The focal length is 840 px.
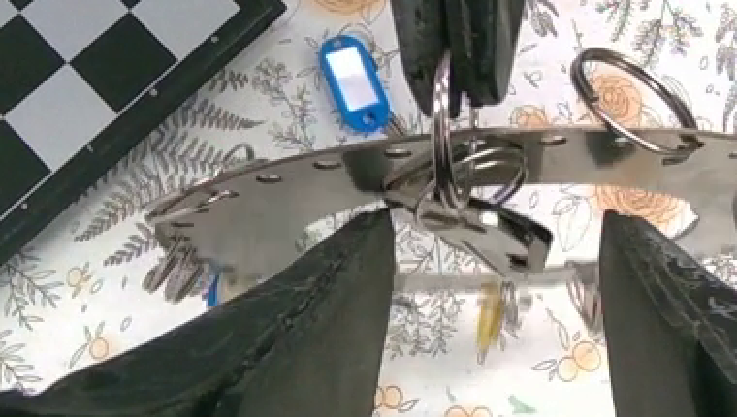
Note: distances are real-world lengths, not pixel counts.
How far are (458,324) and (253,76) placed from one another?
15.0 cm

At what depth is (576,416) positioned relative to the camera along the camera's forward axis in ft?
1.147

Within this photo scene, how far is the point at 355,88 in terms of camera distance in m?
0.384

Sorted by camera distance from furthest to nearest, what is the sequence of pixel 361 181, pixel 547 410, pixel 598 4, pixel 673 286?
1. pixel 598 4
2. pixel 547 410
3. pixel 361 181
4. pixel 673 286

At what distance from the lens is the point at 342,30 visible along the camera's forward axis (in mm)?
399

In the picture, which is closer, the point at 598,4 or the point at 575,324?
the point at 575,324

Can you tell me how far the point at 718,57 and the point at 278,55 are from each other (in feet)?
0.685

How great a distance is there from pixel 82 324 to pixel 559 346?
0.206 meters

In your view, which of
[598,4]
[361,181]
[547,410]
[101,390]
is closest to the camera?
[101,390]

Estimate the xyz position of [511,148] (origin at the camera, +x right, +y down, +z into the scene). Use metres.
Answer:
(0.024, -0.010, 0.136)

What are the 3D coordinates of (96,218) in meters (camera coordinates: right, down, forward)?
(-0.120, 0.003, 0.398)

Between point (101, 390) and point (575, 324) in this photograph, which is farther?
point (575, 324)

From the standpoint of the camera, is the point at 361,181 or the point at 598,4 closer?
the point at 361,181

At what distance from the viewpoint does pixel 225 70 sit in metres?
0.404

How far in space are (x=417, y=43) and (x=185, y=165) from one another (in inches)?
12.16

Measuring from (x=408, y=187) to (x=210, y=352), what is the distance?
0.211 feet

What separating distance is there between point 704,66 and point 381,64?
15.3 cm

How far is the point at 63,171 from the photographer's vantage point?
38.2 centimetres

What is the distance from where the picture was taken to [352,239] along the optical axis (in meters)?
0.125

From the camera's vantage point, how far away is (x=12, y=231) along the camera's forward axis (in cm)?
38.0

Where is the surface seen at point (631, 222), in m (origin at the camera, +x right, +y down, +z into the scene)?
(0.043, 0.002, 0.131)

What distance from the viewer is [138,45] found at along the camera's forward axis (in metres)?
0.390

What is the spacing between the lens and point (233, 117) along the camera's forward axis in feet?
1.306
